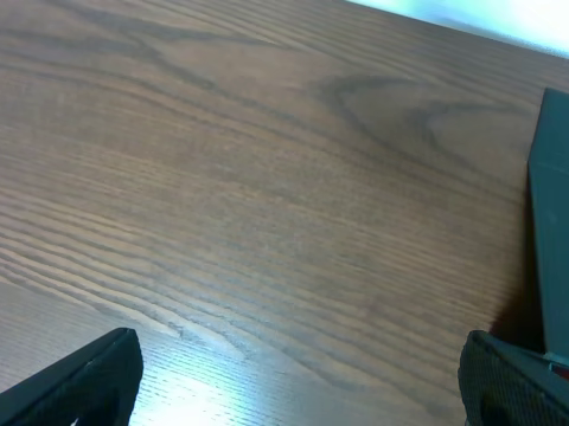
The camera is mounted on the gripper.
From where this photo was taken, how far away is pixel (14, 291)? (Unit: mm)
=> ~350mm
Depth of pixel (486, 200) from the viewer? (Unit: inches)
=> ~13.7in
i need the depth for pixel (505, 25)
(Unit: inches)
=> ~14.6in
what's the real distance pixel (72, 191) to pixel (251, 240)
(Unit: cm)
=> ~17.4cm
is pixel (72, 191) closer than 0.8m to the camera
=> yes
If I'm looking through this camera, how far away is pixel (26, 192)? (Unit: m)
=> ~0.364m
